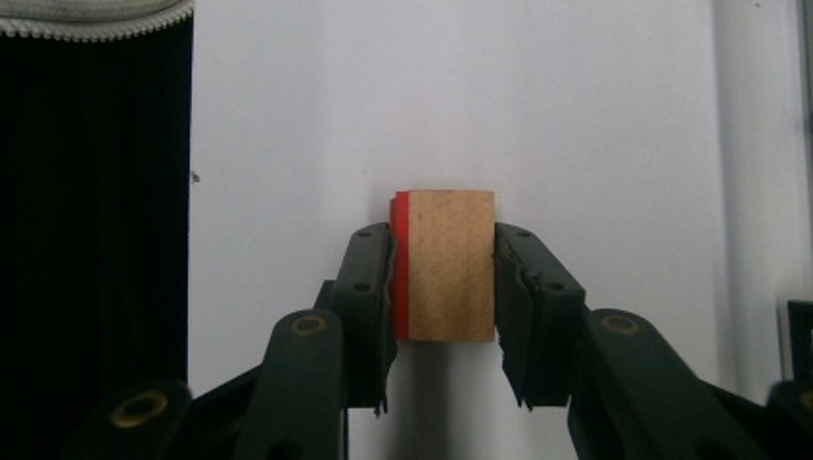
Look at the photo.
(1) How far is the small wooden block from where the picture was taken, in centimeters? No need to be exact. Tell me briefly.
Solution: The small wooden block appears at a camera distance of 8 centimetres.
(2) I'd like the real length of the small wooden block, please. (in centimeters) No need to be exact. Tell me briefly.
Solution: The longest visible dimension of the small wooden block is 3 centimetres.
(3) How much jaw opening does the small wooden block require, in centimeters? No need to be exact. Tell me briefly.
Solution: The width of the small wooden block is 2 centimetres.
